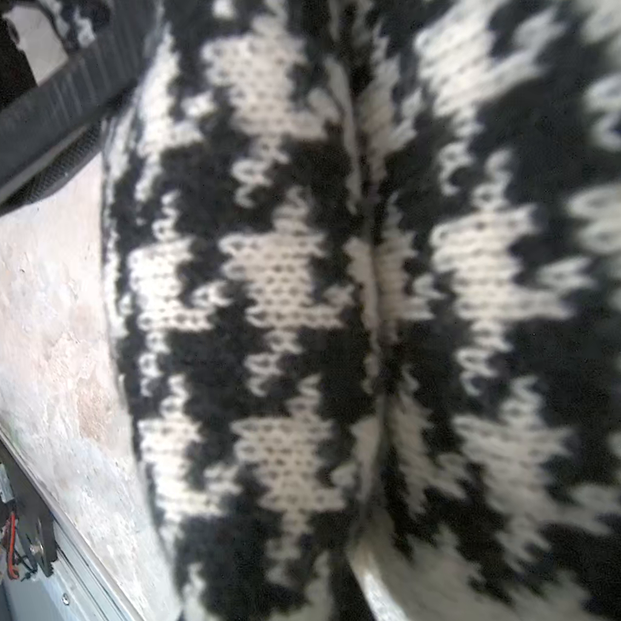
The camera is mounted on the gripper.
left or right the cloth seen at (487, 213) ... right
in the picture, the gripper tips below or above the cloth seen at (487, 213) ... below
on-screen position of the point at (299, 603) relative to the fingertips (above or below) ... below
